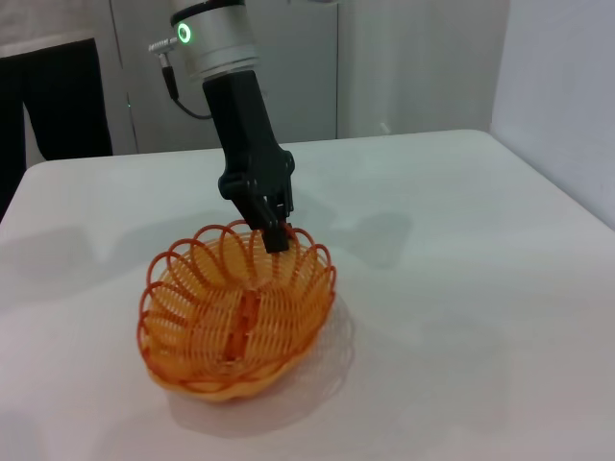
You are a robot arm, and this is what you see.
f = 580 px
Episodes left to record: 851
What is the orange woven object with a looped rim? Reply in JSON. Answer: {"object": "basket"}
please estimate depth for point x=456, y=73
Tell me briefly. Answer: Somewhere near 42.2 inches.
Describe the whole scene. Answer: A robot arm with a black gripper reaches down to the rim of an orange woven basket on a white table. The basket is tilted and has a looped rim, with an orange-red item visible inside it. Behind the table are pale grey panels, with a black object at the left.
what is distance between point x=227, y=137 and the basket at pixel x=235, y=316
Tell me briefly. Answer: The distance is about 5.3 inches.
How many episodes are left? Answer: 851 episodes
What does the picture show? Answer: A robot arm's black gripper is at the rim of an orange basket on a white table.
Guess how far point x=241, y=299 is from the lens. Tell me briefly. Answer: Its depth is about 18.0 inches.
